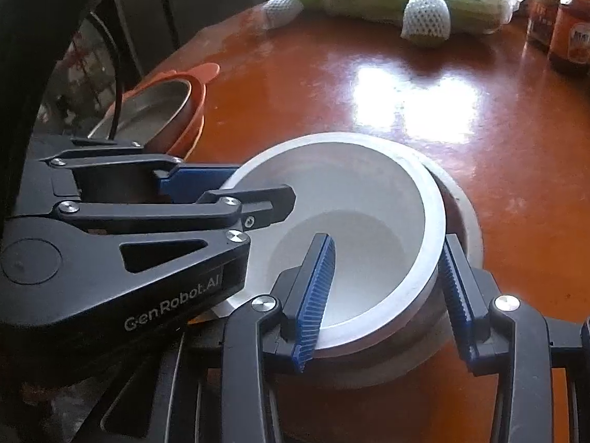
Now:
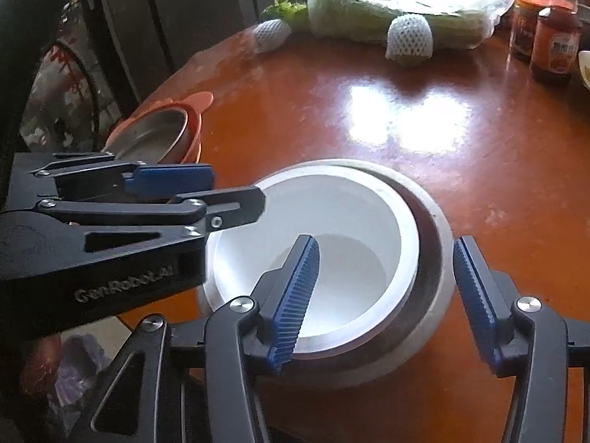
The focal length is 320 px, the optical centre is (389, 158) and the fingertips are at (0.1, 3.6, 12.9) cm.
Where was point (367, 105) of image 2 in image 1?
[379, 83]
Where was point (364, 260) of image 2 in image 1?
[379, 246]
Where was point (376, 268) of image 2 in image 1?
[395, 253]
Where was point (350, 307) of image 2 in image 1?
[363, 296]
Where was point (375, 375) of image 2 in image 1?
[393, 373]
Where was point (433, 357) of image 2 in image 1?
[449, 352]
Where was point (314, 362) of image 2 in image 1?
[335, 359]
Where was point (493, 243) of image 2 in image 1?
[512, 232]
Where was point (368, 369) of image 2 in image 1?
[385, 369]
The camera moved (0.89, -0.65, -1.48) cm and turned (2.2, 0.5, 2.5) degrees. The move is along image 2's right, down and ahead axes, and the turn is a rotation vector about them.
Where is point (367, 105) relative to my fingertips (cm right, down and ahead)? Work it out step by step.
In image 1: (379, 83)
Lens distortion: small
Without the rotation = (379, 83) rotated by (-2.2, -0.5, -2.5) degrees = (373, 96)
Parallax in y = 96 - 105 = -9 px, too small to triangulate
Depth by eye ≈ 34.8 cm
Right of the camera ≈ -2.5 cm
Down from the camera ≈ -5.9 cm
From the fingertips = (right, down, depth) - fingertips = (-2.5, -5.9, 34.8) - (0.1, 3.6, 12.9) = (-2.6, -9.5, 21.9) cm
Is that point where the fingertips would close? no
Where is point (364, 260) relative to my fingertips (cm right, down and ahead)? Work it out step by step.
In image 1: (379, 246)
Lens distortion: small
Without the rotation = (379, 246) rotated by (-2.2, -0.5, -2.5) degrees = (380, 260)
Parallax in x = 380 - 364 = 16 px
Pixels from centre = 380 - 389 = -9 px
Depth = (focal length * move right - pixels from centre * move ahead) / parallax = (320 * 0.89 - (-9) * (-1.48)) / 16 = (284.8 - 13.32) / 16 = 271.48 / 16 = 17.0 cm
Right of the camera ≈ -1.4 cm
Down from the camera ≈ 5.6 cm
From the fingertips = (right, down, depth) - fingertips = (-1.4, 5.6, 17.0) - (0.1, 3.6, 12.9) = (-1.5, 2.0, 4.1) cm
Is that point where the fingertips would close? no
